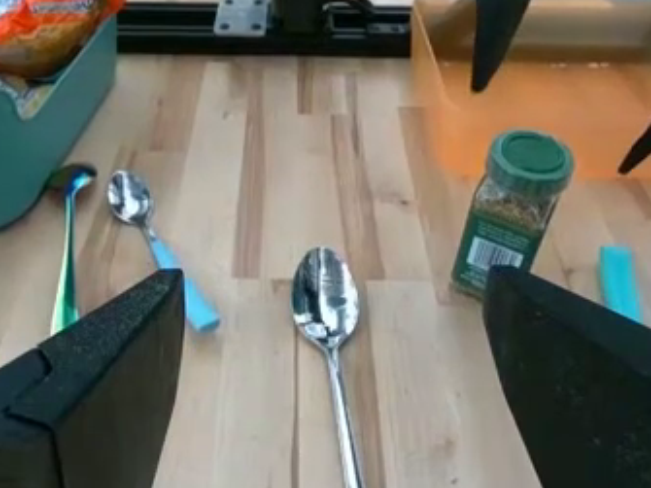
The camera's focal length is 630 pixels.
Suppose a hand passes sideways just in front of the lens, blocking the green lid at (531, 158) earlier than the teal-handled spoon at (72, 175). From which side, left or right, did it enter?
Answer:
right
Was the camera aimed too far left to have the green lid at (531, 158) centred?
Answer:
yes
